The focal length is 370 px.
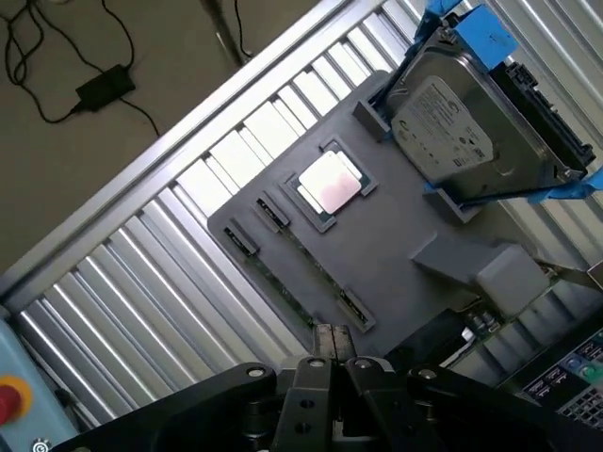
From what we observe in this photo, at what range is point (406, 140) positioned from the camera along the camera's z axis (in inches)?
11.49

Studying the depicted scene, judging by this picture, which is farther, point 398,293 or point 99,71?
point 99,71

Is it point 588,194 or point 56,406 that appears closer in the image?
point 588,194

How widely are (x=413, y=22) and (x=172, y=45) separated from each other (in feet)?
3.479

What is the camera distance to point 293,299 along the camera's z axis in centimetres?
32.5

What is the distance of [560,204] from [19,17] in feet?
5.125

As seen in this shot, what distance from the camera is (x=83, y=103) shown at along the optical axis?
1165 millimetres

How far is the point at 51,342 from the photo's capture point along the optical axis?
1.111 feet

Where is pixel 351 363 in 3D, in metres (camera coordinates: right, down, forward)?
(0.016, 0.041, 0.113)

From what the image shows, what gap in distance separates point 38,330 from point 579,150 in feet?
1.406

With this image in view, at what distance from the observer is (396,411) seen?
0.082 m

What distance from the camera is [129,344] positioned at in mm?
339

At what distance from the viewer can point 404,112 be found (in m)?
0.261

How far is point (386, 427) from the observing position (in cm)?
7.5

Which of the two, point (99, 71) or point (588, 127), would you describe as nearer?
point (588, 127)

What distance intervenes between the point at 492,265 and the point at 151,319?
286 millimetres

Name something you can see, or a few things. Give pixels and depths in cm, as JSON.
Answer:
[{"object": "grey holder", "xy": [397, 291], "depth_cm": 32.5}]

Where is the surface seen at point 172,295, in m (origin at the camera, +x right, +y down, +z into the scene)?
(-0.117, 0.059, 0.338)
